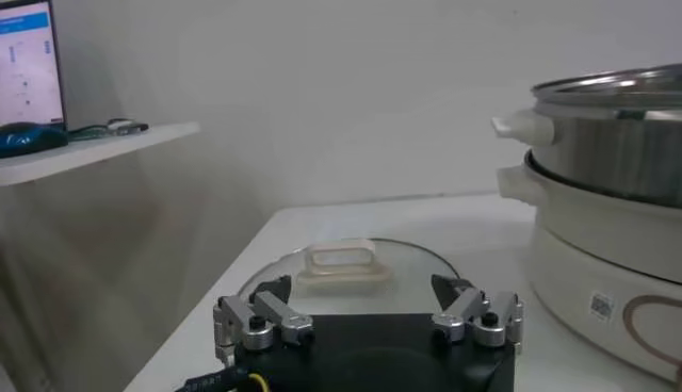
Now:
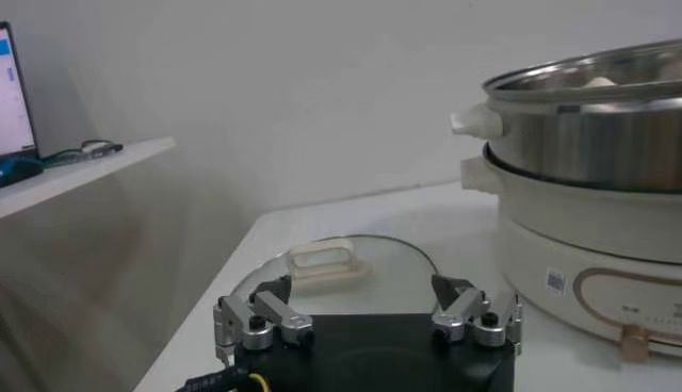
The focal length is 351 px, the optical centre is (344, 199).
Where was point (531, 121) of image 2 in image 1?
[589, 127]
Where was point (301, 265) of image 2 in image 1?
[319, 263]
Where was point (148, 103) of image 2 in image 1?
[177, 88]
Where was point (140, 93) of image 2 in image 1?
[170, 76]
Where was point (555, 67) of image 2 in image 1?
[613, 78]
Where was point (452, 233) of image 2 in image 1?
[478, 246]
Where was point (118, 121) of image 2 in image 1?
[146, 103]
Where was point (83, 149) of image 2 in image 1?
[109, 126]
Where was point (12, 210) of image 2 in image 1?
[33, 177]
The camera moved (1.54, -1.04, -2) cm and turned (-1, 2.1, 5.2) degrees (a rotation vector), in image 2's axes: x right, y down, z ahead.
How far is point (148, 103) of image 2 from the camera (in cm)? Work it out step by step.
In image 1: (177, 88)
Lens distortion: small
Without the rotation = (177, 88) rotated by (1, -2.1, -5.2) degrees = (150, 96)
Disparity in y = 96 - 103 = -7 px, too small to triangulate
Estimated depth ≈ 72.4 cm
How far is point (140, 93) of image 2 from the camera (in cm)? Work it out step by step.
In image 1: (170, 76)
Lens distortion: small
Without the rotation = (170, 76) rotated by (1, -2.1, -5.2) degrees = (141, 84)
Disparity in y = 84 - 93 = -9 px, too small to triangulate
Estimated depth ≈ 71.7 cm
